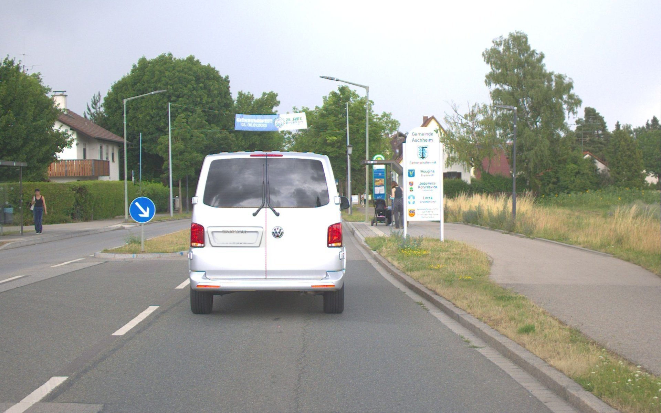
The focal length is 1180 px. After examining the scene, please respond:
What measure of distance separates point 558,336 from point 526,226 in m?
27.1

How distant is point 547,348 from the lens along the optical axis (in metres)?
10.7

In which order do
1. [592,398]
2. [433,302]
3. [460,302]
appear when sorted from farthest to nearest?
[433,302]
[460,302]
[592,398]

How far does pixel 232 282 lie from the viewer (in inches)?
524

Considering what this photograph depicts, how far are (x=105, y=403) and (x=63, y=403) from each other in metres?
0.30

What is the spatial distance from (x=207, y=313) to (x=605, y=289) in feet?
22.7

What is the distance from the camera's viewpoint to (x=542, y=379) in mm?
9321

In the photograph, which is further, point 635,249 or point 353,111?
point 353,111

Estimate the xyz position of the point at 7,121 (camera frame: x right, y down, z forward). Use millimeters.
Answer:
(-11311, -2844, 41628)

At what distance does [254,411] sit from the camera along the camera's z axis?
8067 millimetres

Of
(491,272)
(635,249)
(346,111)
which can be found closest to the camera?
(491,272)

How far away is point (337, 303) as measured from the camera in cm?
1341

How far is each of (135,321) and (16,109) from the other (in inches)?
1236

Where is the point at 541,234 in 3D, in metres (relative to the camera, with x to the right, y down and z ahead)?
(6.42, 0.95, 35.61)

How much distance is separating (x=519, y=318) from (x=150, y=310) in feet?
15.2

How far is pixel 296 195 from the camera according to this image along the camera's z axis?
13404mm

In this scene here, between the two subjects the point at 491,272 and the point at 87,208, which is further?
the point at 87,208

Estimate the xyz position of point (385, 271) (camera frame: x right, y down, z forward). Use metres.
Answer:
(1.07, 1.29, 22.20)

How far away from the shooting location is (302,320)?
537 inches

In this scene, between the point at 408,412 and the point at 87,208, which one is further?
the point at 87,208

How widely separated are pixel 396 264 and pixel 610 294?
6300 millimetres

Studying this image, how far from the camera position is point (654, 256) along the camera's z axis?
23.9m

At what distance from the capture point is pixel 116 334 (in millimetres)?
12227
